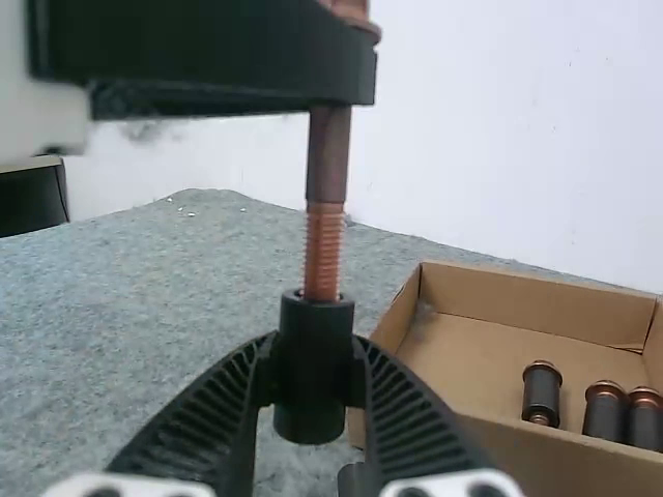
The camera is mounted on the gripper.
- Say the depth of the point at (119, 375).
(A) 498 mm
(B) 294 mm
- (B)
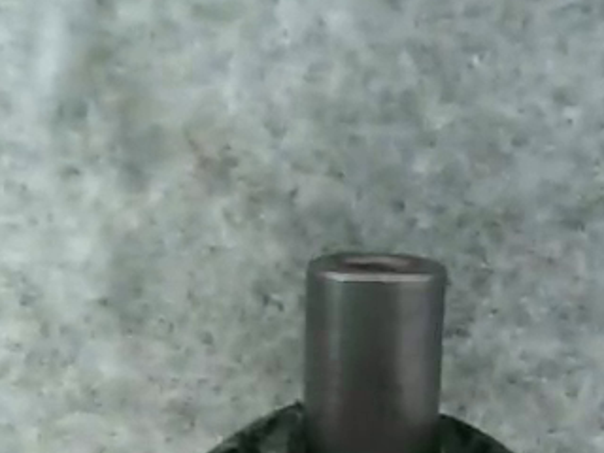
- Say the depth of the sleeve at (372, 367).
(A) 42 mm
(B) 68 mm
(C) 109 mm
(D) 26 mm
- (C)
